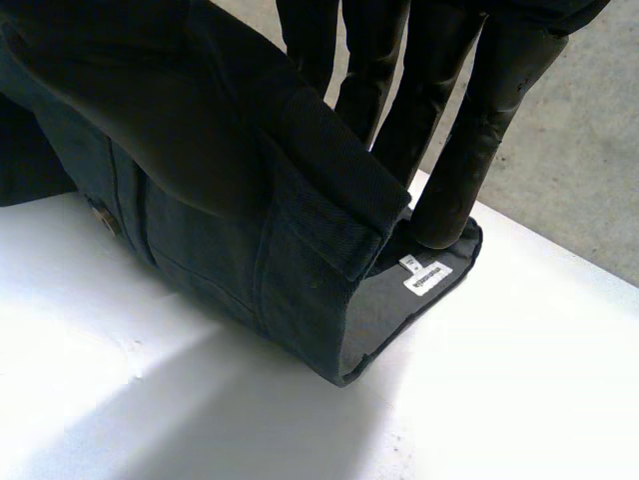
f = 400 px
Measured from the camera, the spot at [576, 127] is 22.7 inches away.
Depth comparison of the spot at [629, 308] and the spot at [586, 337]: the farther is the spot at [629, 308].
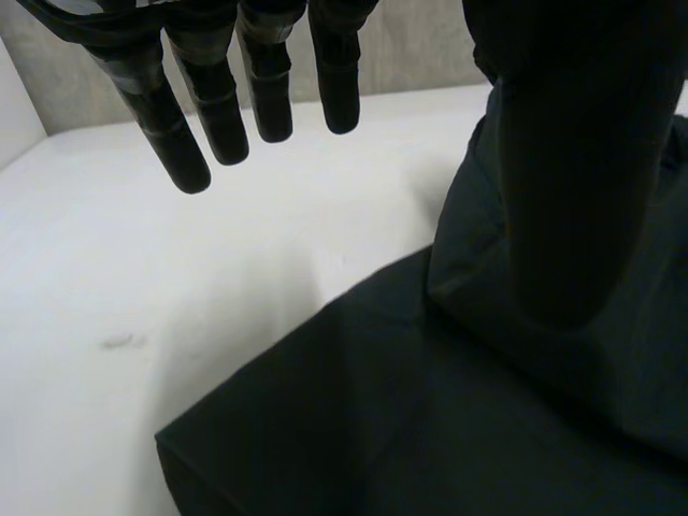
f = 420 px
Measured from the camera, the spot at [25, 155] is 24.5 inches away.
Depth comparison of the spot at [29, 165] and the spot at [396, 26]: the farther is the spot at [396, 26].
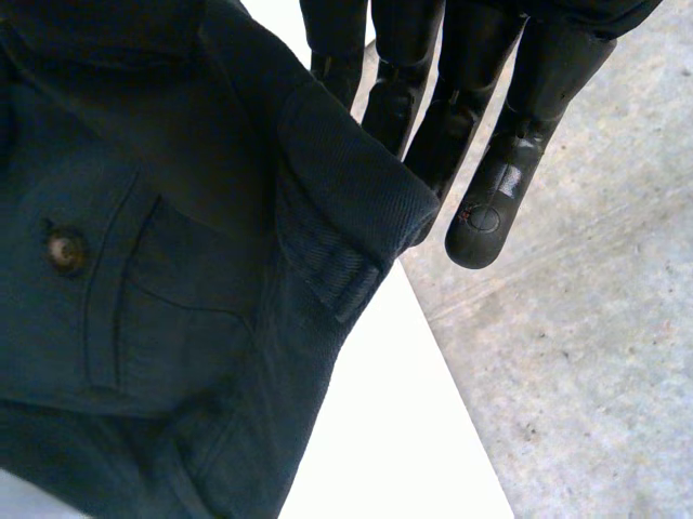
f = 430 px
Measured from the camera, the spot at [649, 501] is 20.5 inches away.
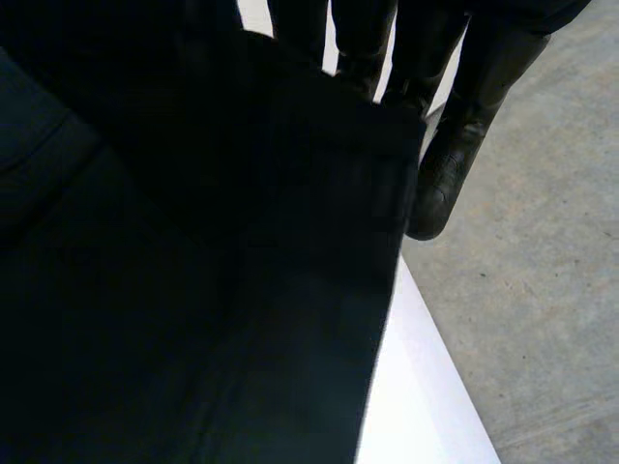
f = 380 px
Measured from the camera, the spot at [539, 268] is 21.1 inches away.
